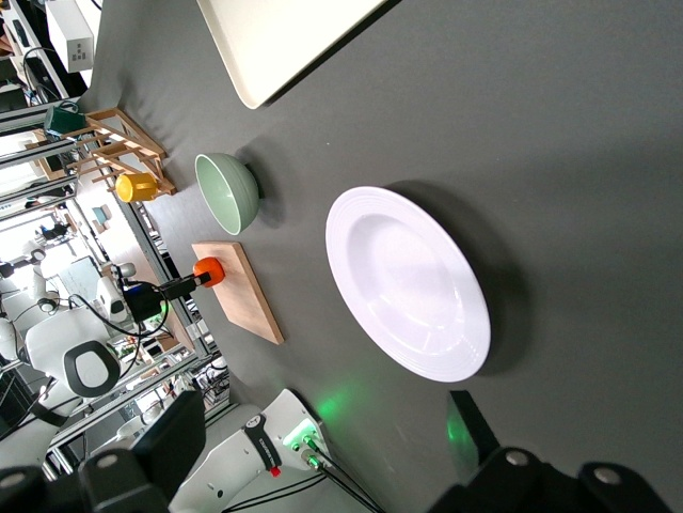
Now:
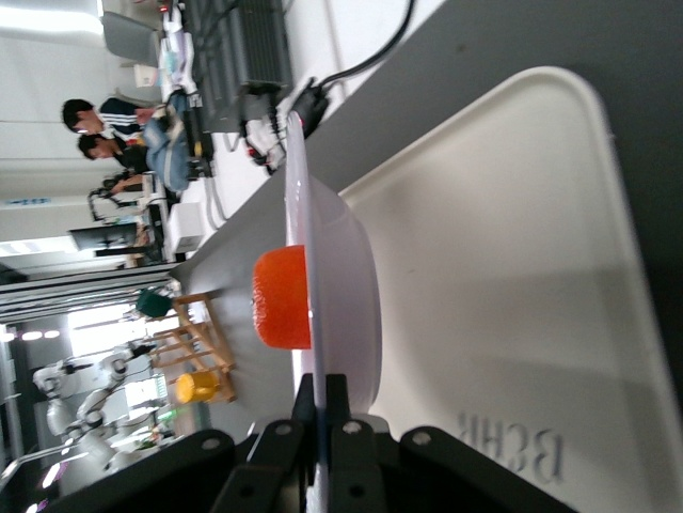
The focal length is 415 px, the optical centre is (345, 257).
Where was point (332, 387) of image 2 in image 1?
on the gripper
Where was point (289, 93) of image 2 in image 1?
out of view
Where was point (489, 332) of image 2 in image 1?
out of view
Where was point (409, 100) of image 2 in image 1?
out of view
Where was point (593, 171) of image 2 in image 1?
out of view
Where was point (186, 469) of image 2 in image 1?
on the gripper
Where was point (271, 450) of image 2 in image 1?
on the gripper
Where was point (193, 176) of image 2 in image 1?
out of view
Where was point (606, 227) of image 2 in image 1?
out of view
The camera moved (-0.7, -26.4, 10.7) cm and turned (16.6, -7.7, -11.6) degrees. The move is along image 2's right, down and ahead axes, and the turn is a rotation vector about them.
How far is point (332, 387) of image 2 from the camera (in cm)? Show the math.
Match in image 1: it moves with the camera, so can't triangulate
Depth by eye: about 14.6 cm
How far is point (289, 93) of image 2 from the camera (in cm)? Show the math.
Match in image 1: out of view, so can't triangulate
Depth by eye: about 47.4 cm
